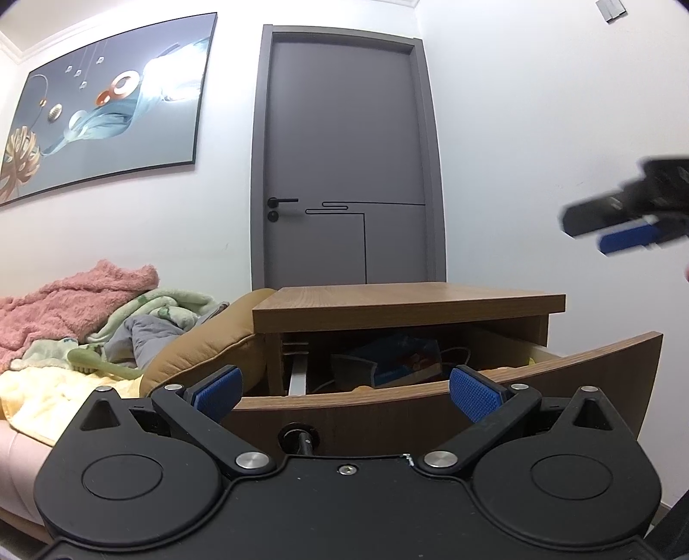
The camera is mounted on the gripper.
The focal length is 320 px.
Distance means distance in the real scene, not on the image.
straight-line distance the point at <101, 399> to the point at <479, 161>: 135 centimetres
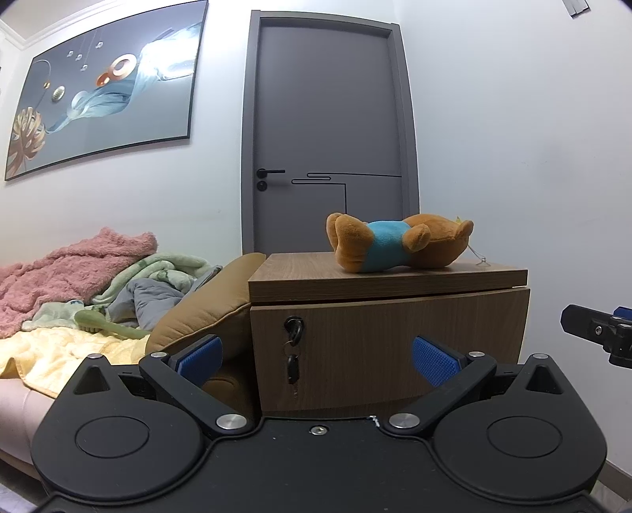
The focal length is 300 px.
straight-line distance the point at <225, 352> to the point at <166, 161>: 129 centimetres
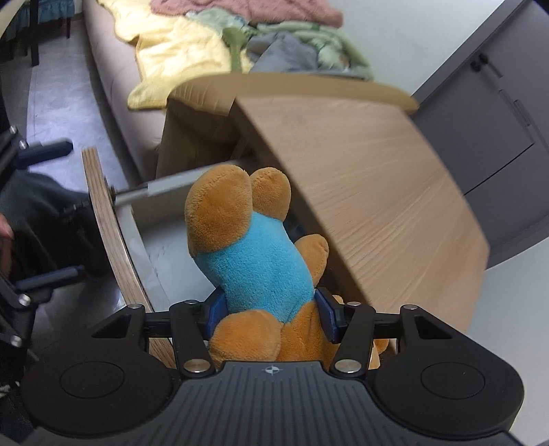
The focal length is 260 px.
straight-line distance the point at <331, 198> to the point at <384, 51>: 119 centimetres
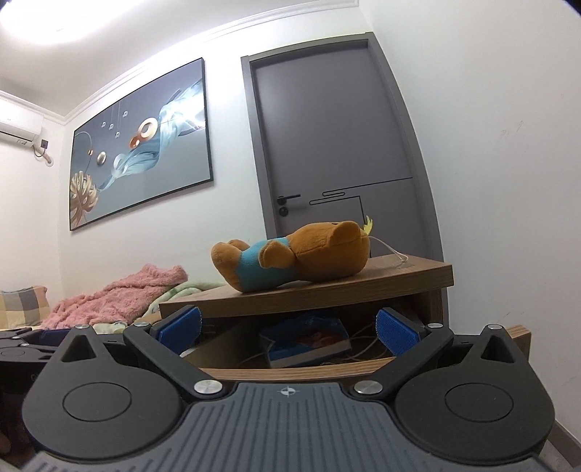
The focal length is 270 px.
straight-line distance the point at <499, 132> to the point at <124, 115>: 225 centimetres
